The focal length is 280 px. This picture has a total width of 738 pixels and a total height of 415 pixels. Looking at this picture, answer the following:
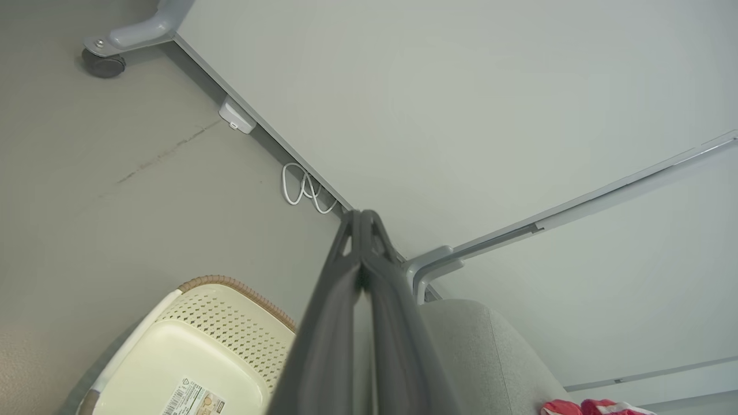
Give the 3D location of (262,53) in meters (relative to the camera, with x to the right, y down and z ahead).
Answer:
(-0.244, -0.333, 0.635)

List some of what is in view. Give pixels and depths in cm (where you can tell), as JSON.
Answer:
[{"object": "clothing", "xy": [594, 408]}, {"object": "seat", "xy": [485, 352], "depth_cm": 56.0}, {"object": "basket", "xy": [189, 352], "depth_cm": 43.4}]

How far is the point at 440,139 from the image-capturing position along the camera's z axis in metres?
0.709

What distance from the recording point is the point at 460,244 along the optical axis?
92.5 cm

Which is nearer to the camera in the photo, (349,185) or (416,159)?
(416,159)

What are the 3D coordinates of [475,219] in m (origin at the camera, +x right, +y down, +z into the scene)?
(0.320, 0.062, 0.853)

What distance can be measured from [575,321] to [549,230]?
534 mm

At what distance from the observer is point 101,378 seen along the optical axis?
0.796ft

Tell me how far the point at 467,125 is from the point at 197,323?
676mm

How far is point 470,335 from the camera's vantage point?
1.953 feet

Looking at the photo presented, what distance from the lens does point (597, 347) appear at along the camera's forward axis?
116.8 centimetres

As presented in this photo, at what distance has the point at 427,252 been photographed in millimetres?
965

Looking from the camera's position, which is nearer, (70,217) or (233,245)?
(70,217)

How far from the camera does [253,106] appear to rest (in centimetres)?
71.6

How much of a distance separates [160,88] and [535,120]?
86.3 cm

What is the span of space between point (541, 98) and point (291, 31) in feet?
1.863

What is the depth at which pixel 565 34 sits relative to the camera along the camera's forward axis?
54.0cm

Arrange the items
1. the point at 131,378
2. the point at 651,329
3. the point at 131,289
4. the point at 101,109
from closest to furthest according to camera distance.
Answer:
the point at 131,378 → the point at 131,289 → the point at 101,109 → the point at 651,329
